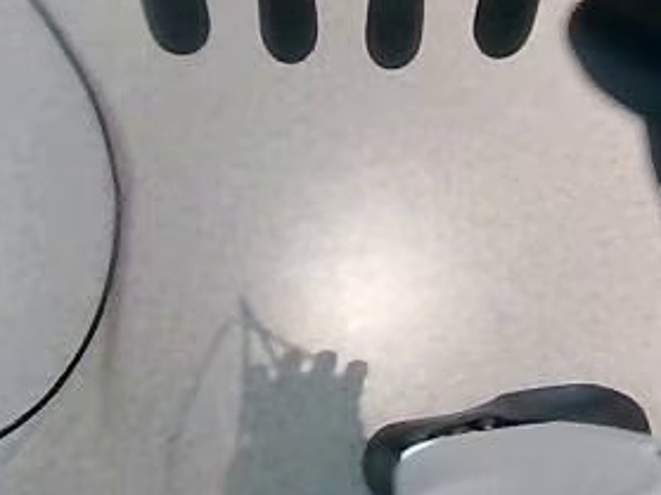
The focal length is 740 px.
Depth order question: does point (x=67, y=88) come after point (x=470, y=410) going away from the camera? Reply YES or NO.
YES

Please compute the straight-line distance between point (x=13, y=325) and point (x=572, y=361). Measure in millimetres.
404 mm

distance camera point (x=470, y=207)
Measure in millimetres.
560 mm

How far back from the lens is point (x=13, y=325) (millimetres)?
537 mm

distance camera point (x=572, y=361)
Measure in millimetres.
524 mm

